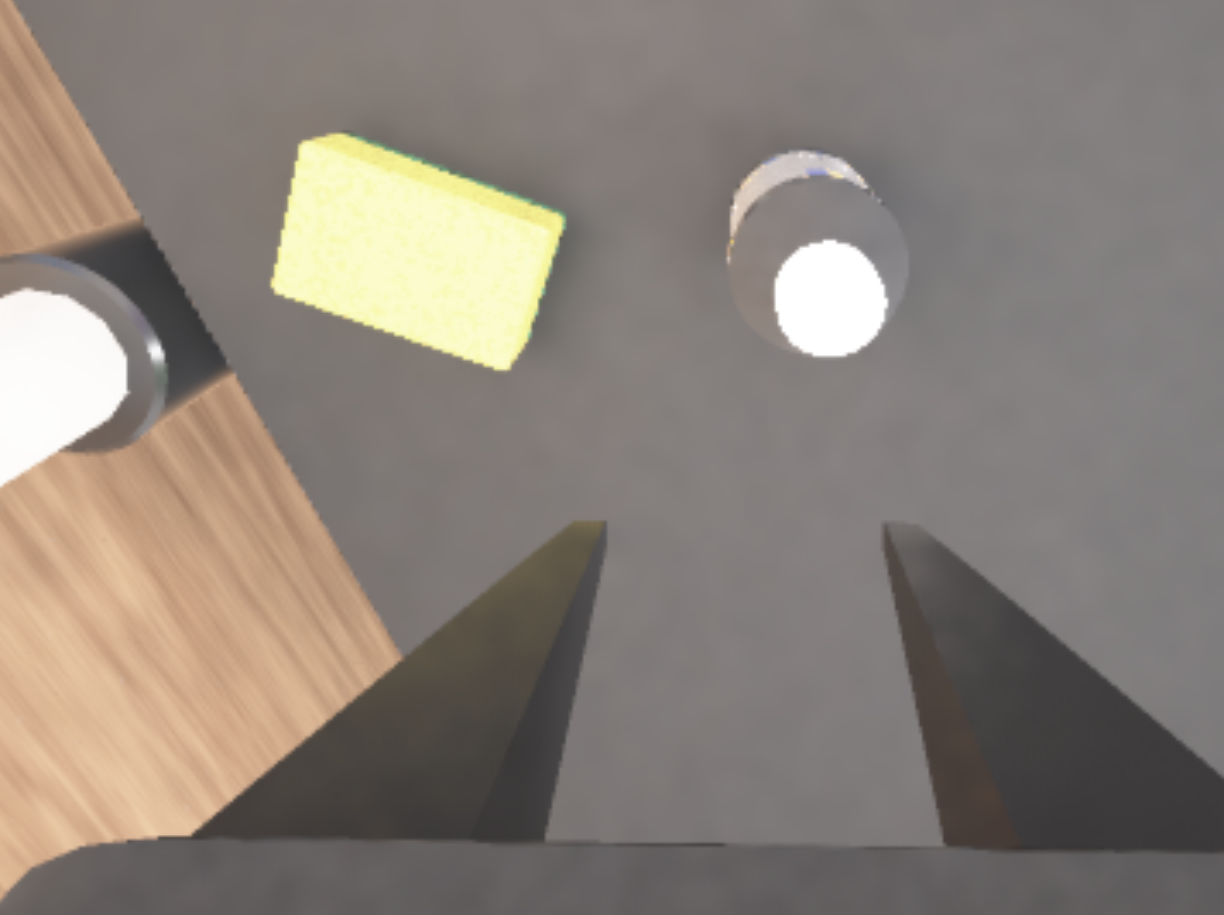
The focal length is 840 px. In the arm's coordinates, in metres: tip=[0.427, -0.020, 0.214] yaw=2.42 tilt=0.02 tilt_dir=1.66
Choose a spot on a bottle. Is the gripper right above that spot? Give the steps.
Bottle: pixel (824, 272)
Going straight down, the gripper lands at: (739, 273)
Error right in the image ≈ 0.023 m
Error up in the image ≈ 0.033 m
Image right, in the arm's axes = (cos(yaw), sin(yaw)) = (cos(2.42), sin(2.42)) = (-0.751, 0.661)
Image up, in the arm's axes = (-sin(yaw), cos(yaw)) = (-0.661, -0.751)
Move = error right × image right + error up × image up = 0.023 × (-0.751, 0.661) + 0.033 × (-0.661, -0.751) = (-0.039, -0.010) m
New position = tip + move = (0.427, -0.020) + (-0.039, -0.010) = (0.388, -0.030) m
Distance to move = √((-0.039)² + (-0.010)²) = 0.040 m
Lined up (within 0.02 m)? 0.040 ≥ 0.02, so no
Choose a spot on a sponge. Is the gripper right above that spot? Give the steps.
Sponge: pixel (416, 248)
Going straight down, the gripper lands at: (739, 273)
Error right in the image ≈ -0.121 m
Error up in the image ≈ 0.019 m
Image right, in the arm's axes = (cos(yaw), sin(yaw)) = (cos(2.42), sin(2.42)) = (-0.751, 0.661)
Image up, in the arm's axes = (-sin(yaw), cos(yaw)) = (-0.661, -0.751)
Move = error right × image right + error up × image up = -0.121 × (-0.751, 0.661) + 0.019 × (-0.661, -0.751) = (0.078, -0.094) m
New position = tip + move = (0.427, -0.020) + (0.078, -0.094) = (0.505, -0.114) m
Distance to move = √(0.078² + (-0.094)²) = 0.122 m
Lined up (within 0.02 m)? 0.122 ≥ 0.02, so no
